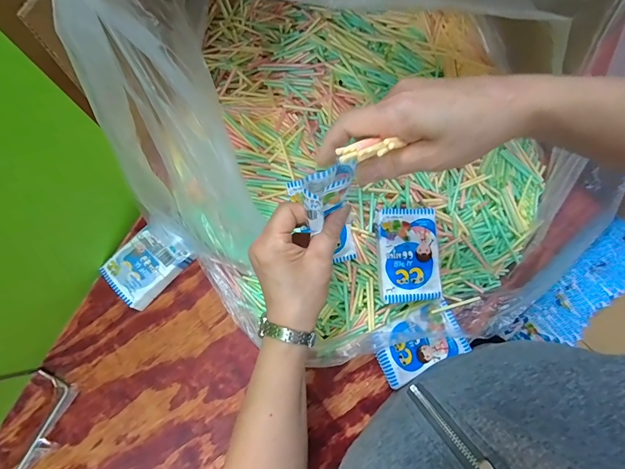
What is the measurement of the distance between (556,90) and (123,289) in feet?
1.538

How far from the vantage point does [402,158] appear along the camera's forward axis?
251mm

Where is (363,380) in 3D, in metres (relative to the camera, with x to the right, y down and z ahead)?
(0.063, 0.181, 0.436)

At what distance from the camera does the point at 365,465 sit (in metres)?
0.233

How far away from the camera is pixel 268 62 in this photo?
1.523ft

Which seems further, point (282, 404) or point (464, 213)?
point (464, 213)

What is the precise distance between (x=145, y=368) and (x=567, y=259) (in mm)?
510

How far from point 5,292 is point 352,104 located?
65.8cm

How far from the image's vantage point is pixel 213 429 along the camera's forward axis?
0.420 m

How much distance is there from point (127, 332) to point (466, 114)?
17.62 inches

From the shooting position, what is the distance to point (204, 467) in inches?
16.14

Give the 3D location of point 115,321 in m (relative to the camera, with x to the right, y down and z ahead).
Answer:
(-0.252, 0.112, 0.451)

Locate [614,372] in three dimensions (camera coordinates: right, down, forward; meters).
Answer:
(0.172, 0.079, 0.201)

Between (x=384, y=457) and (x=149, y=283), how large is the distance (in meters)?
0.342

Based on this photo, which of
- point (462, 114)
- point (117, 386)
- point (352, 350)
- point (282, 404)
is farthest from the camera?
point (117, 386)

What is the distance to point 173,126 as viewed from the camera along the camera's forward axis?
1.024 ft

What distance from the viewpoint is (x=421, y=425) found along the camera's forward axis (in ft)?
0.764

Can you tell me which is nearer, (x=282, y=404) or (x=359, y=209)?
(x=282, y=404)

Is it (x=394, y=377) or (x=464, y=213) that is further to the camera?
(x=464, y=213)

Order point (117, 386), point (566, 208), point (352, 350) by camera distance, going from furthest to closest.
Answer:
point (566, 208)
point (117, 386)
point (352, 350)

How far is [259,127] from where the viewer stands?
1.393 ft

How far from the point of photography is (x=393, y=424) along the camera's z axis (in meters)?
0.246

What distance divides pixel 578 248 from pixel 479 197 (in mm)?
120
